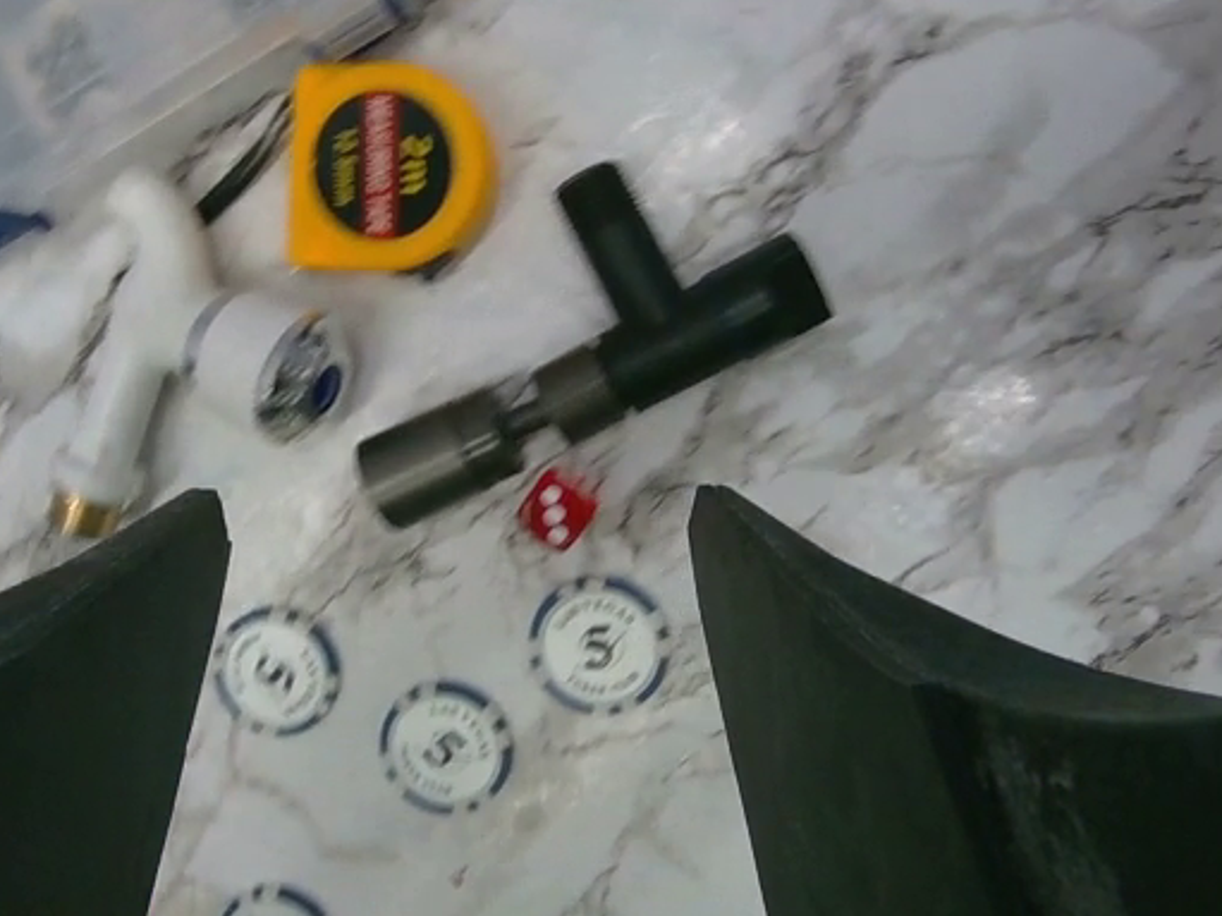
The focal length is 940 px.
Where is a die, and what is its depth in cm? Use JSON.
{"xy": [555, 510], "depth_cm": 25.3}
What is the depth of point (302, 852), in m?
0.294
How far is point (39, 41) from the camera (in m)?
0.247
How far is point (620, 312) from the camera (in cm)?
24.5
